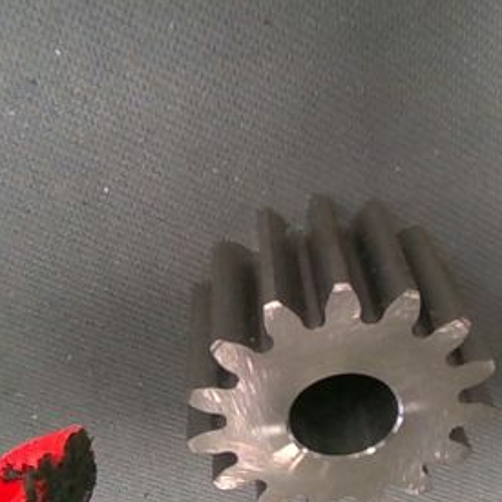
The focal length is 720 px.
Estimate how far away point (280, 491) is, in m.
0.10
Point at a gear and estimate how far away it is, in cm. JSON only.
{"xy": [338, 364], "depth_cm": 9.1}
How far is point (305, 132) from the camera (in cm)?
10.0
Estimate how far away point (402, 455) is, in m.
0.10
